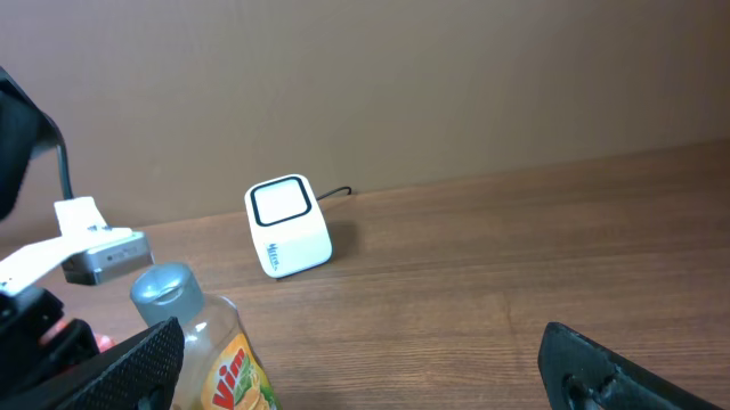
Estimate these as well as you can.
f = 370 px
Question: Which would the camera see as farther away: the spot at pixel <666, 65> or the spot at pixel <570, 325>?
a: the spot at pixel <570, 325>
b: the spot at pixel <666, 65>
Answer: b: the spot at pixel <666, 65>

Question: Which would the camera see as farther away: the spot at pixel <382, 268> or the spot at pixel <484, 163>?
a: the spot at pixel <382, 268>
b: the spot at pixel <484, 163>
Answer: b: the spot at pixel <484, 163>

Question: Where along the depth axis is the spot at pixel <464, 177>, counting from the camera?
a: 62.0 centimeters
b: 102.7 centimeters
c: 37.4 centimeters
Answer: a: 62.0 centimeters

Question: Any idea how far the spot at pixel <382, 268> is from the spot at pixel <464, 177>?
a: 26.3 centimeters
b: 45.5 centimeters
c: 8.8 centimeters
d: 15.2 centimeters
Answer: a: 26.3 centimeters

Question: If I'm looking through this camera, how far away is the spot at pixel <250, 87>?
a: 58.1 centimeters
b: 168.1 centimeters
c: 98.8 centimeters
d: 34.1 centimeters
Answer: a: 58.1 centimeters

Question: Find the real distance, not the image one, between the spot at pixel <250, 87> and the spot at pixel <484, 163>.
a: 19.2 centimeters
b: 39.5 centimeters
Answer: b: 39.5 centimeters

Question: Estimate depth: the spot at pixel <574, 95>.
a: 12.0 centimeters
b: 54.3 centimeters
c: 25.5 centimeters
Answer: b: 54.3 centimeters

